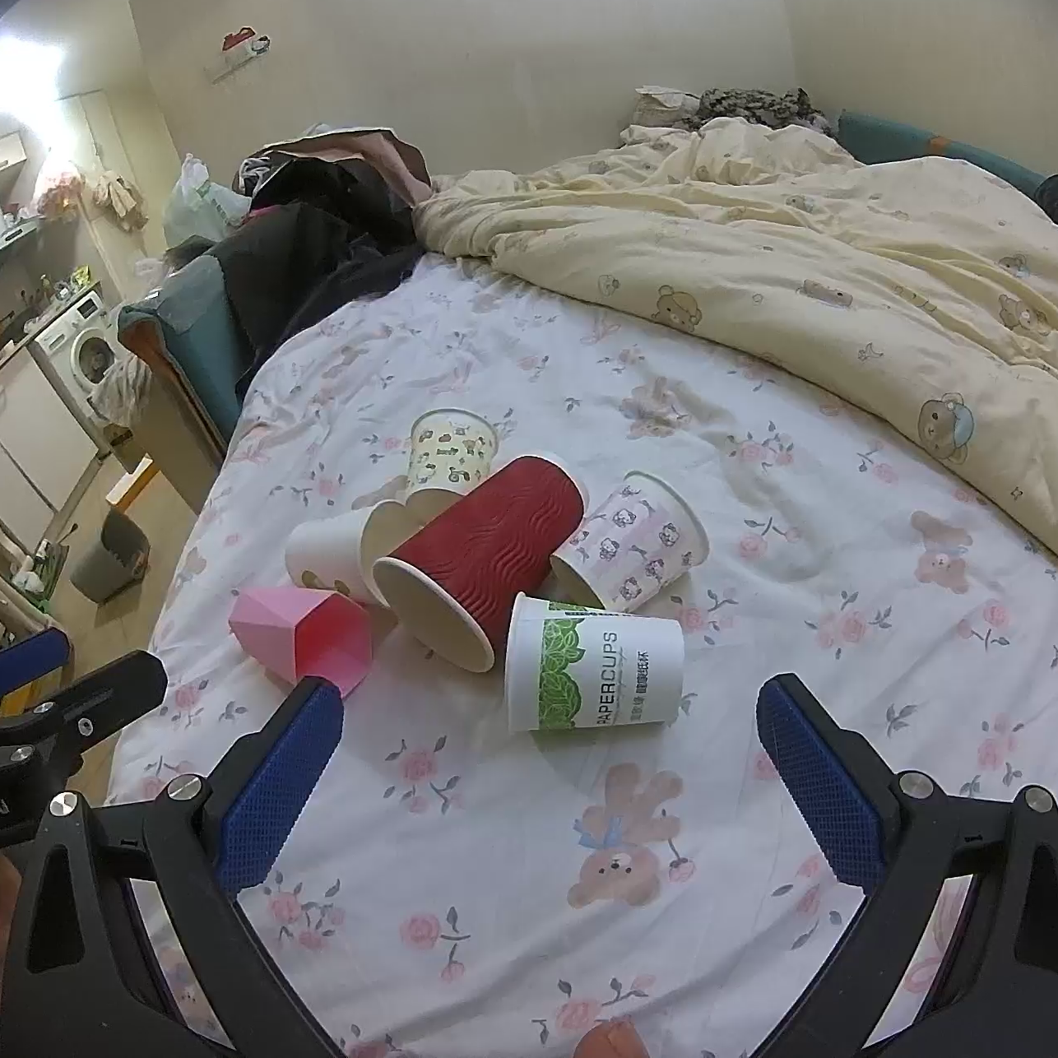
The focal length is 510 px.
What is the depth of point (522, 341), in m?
0.54
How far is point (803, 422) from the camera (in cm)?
36.3
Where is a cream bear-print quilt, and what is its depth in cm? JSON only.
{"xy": [470, 888], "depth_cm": 20.6}
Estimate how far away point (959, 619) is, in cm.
23.3
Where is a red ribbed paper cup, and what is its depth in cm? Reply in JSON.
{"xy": [452, 584], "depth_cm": 24.8}
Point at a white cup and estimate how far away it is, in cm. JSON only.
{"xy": [644, 535], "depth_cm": 26.9}
